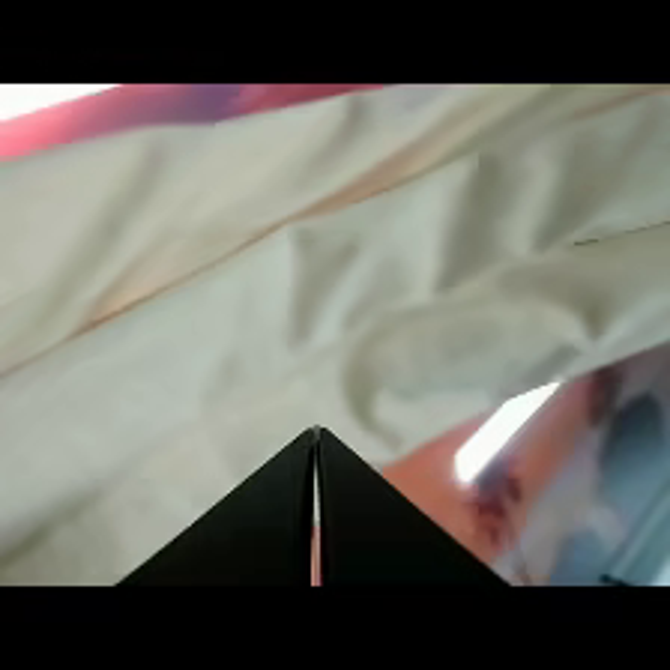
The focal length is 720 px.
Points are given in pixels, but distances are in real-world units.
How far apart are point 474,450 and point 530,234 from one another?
11.1 centimetres

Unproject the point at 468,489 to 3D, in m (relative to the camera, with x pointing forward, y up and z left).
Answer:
(0.354, -0.070, -0.077)

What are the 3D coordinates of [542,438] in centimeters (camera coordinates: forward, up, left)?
(39.2, -5.0, -12.6)

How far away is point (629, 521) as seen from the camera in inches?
18.24

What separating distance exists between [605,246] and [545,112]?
0.304 ft

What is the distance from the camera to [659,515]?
48.8cm

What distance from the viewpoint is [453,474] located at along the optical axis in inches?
13.60

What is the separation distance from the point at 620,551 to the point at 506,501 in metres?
0.136

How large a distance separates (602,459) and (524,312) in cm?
13.4

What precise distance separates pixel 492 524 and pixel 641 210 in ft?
0.659

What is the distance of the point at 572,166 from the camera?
1.211ft

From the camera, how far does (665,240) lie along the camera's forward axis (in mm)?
438

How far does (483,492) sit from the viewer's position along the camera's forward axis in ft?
1.189

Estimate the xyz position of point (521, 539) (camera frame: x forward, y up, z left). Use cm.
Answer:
(38.8, -10.5, -11.3)

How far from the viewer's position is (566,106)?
0.362 meters

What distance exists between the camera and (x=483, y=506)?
0.364 metres

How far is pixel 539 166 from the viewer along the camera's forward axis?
1.164ft

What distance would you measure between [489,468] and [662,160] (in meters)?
0.211
